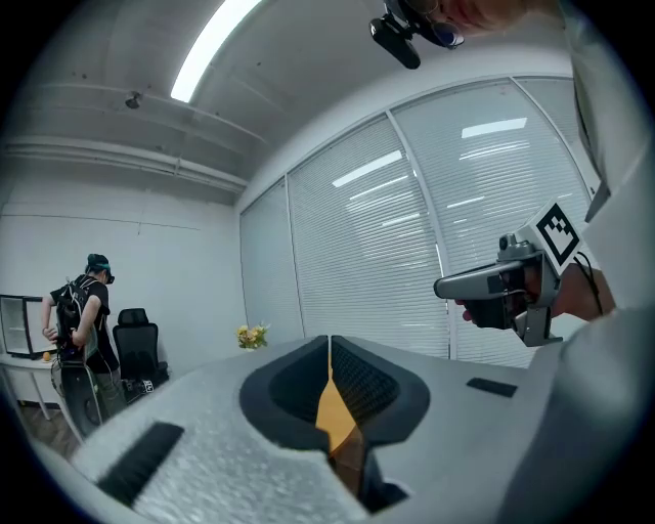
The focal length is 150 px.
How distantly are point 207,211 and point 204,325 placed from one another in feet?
5.531

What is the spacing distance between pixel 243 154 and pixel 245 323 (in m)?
2.673

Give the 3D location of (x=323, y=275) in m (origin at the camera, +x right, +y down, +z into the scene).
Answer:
(-0.041, 0.112, 1.190)

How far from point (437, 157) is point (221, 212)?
2.802m

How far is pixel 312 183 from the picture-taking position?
1.312m

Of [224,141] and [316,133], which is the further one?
[224,141]

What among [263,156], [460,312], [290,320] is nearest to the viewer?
[460,312]

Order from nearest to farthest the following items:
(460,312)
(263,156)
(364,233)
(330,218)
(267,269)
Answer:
(460,312) → (364,233) → (330,218) → (267,269) → (263,156)

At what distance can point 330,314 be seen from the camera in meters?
1.138

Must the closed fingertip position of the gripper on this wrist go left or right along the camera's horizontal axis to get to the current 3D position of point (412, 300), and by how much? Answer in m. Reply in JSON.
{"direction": "right", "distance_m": 0.476}

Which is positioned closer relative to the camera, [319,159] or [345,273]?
[345,273]

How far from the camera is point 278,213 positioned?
1563 millimetres

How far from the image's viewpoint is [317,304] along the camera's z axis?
1210 mm

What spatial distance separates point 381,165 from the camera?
3.108 ft

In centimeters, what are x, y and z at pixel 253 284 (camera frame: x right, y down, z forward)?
(-96.4, 28.8, 182.9)

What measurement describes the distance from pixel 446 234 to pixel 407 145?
0.645 meters

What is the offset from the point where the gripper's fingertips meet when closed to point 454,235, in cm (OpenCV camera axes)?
(67.4, -19.2, 58.6)

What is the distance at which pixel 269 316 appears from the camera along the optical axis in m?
1.607

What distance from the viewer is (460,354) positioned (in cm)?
62.5

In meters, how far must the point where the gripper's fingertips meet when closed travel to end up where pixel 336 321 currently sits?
1.071

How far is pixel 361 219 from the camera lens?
1025 millimetres

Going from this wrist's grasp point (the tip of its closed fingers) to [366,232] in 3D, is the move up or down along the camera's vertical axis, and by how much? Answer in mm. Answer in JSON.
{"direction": "up", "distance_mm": 245}

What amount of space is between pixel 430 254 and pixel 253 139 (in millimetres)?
3101

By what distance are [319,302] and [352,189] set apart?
903 millimetres

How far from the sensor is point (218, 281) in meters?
1.885

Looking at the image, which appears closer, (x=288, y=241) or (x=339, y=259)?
(x=339, y=259)

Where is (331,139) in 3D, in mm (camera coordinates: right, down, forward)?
(16, -1091, 1168)
